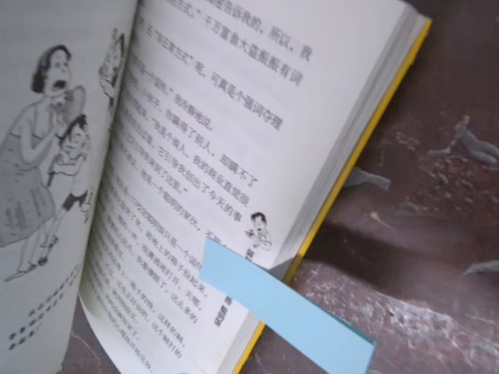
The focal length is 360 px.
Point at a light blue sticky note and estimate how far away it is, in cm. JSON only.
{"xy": [315, 331], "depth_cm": 12.3}
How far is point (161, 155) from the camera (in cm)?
15.3
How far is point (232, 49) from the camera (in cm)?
12.5
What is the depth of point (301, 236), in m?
0.126
